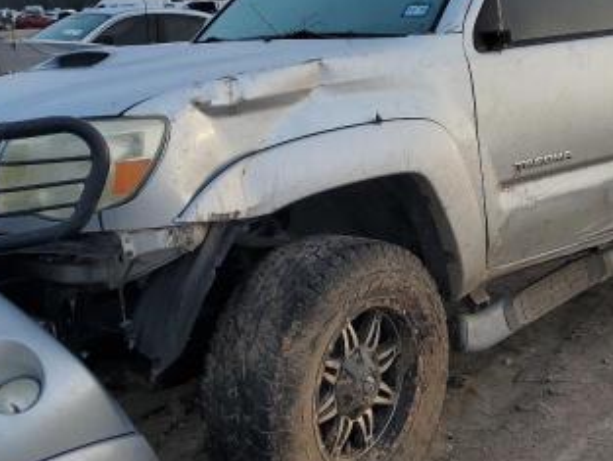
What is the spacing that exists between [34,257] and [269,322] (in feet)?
2.58

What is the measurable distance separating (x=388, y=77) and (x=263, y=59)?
1.32ft

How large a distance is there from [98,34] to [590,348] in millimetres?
7571

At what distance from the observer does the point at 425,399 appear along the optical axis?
3320mm

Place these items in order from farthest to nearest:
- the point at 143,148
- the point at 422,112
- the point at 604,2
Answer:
the point at 604,2 → the point at 422,112 → the point at 143,148

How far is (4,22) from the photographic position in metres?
26.8

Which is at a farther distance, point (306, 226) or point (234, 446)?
point (306, 226)

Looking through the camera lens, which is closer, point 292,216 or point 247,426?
point 247,426

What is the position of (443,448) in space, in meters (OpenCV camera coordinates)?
(0.51, 0.81, 3.78)

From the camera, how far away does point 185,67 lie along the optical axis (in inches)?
127

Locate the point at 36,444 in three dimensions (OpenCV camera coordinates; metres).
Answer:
(-0.67, 0.54, 2.67)

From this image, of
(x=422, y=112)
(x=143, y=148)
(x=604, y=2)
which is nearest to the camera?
(x=143, y=148)

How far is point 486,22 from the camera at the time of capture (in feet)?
11.8

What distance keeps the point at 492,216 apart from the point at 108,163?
4.77 feet

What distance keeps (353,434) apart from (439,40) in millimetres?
1340

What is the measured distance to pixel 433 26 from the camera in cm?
353

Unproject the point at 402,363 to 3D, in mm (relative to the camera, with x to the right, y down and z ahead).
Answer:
(311, 430, 3291)

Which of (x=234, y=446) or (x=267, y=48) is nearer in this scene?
(x=234, y=446)

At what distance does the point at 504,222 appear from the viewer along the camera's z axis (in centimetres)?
357

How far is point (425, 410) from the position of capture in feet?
10.9

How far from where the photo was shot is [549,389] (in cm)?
426

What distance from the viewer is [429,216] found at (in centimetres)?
341

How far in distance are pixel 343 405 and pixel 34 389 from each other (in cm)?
90
